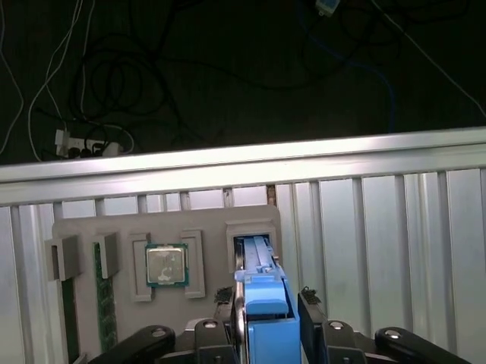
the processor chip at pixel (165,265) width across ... 3.6cm
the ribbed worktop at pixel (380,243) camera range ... 27.5cm
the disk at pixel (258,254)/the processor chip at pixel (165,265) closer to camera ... the disk
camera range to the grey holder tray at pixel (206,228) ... 26.7cm
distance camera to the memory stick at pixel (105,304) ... 25.1cm
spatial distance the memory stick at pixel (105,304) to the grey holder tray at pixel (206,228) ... 10.5cm
